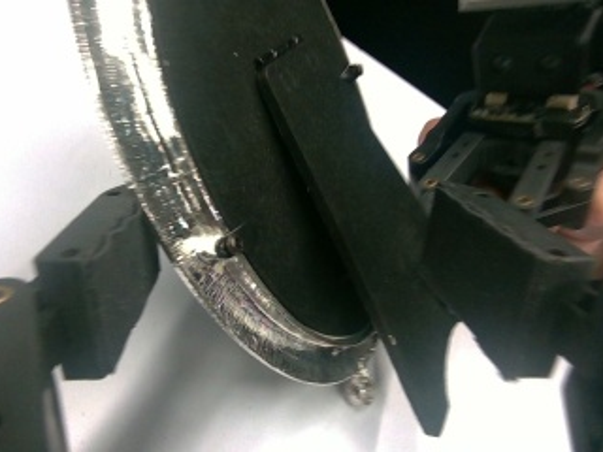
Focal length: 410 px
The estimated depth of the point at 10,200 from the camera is 136 mm.
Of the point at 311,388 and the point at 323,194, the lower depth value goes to the point at 323,194.
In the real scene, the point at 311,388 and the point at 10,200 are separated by 128 mm, point to point.
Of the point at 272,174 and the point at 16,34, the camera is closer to the point at 272,174.
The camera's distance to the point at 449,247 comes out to 97 mm.
